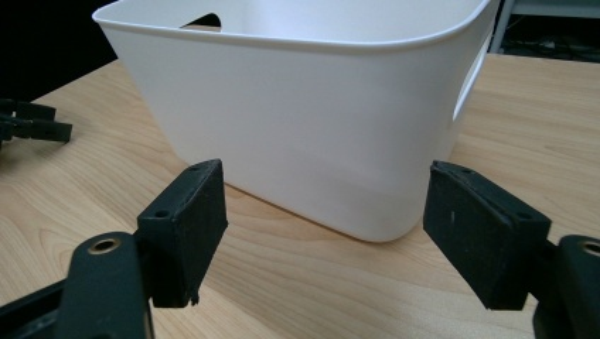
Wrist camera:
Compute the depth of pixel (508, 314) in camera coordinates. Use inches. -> ~6.8 inches
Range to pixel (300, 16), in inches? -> ~12.6 inches
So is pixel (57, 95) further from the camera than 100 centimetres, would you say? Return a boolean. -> false
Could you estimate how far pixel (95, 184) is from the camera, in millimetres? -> ~318 millimetres
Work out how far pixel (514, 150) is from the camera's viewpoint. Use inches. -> ~10.4 inches
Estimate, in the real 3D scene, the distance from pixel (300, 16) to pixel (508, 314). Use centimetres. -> ~30.8 centimetres
